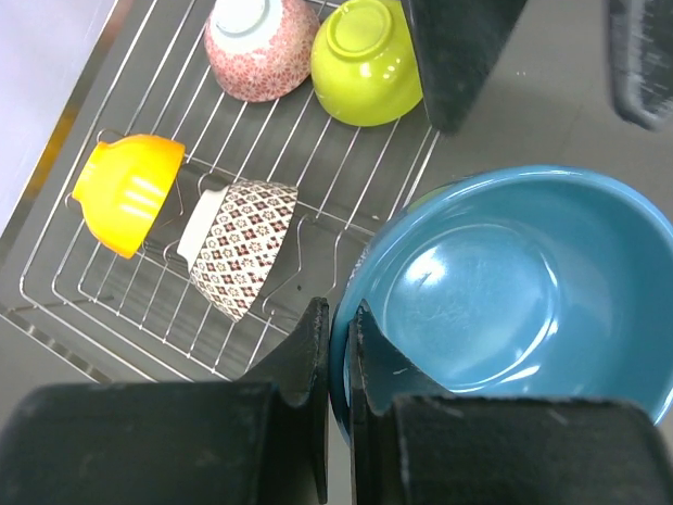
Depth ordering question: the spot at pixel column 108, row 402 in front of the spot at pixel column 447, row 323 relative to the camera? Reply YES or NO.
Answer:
YES.
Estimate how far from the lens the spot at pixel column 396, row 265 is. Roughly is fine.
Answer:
15 centimeters.
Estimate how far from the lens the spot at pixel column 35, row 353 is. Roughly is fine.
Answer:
47 centimeters.
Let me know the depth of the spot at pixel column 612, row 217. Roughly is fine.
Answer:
13 centimeters.
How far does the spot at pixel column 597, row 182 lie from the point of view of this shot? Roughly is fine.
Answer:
12 centimeters.
